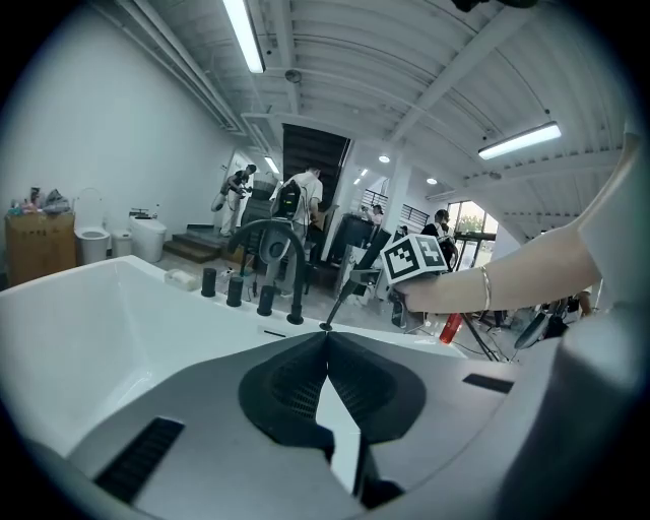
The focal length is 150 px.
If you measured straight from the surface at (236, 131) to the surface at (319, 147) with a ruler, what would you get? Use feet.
Roughly 7ft.
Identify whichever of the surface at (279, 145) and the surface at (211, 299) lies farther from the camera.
The surface at (279, 145).
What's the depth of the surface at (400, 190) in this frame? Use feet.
Roughly 9ft.
